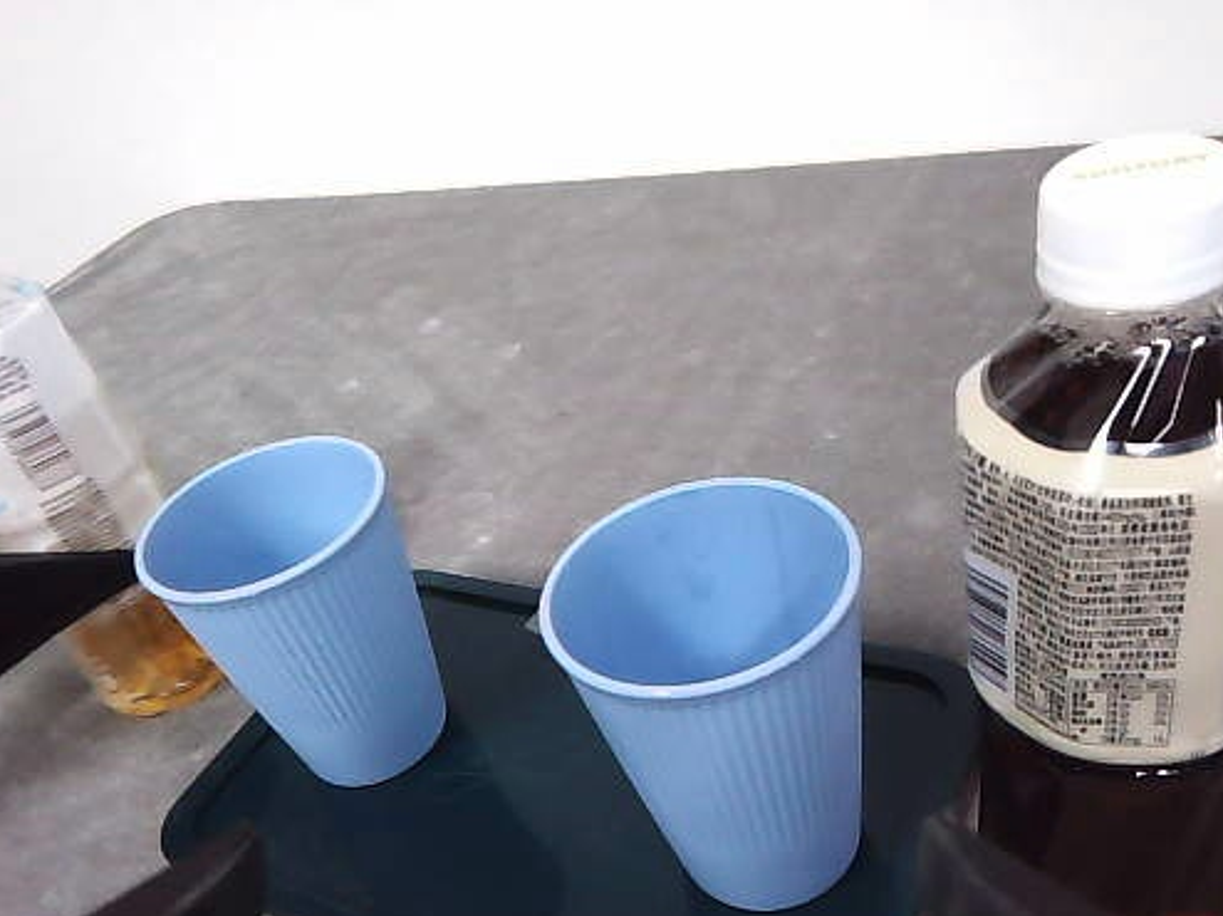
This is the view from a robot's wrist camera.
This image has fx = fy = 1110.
### Packing a shelf left to right in the order shown in the photo, does the dark bottle near (1147,432) go in before or after the blue cup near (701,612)?
a. before
b. after
b. after

### Would a gripper moving from the dark bottle near (1147,432) to the blue cup need to go leftward in the frame?
a. yes
b. no
a. yes

### Rotating the picture 90 degrees counterclockwise, which would sit farther left, the blue cup or the dark bottle near (1147,432)?
a. the blue cup
b. the dark bottle
b. the dark bottle

### If this were one lens of a stereo pair, which would show the smaller disparity between left and right images: the blue cup or the dark bottle near (1147,432)?
a. the dark bottle
b. the blue cup
b. the blue cup

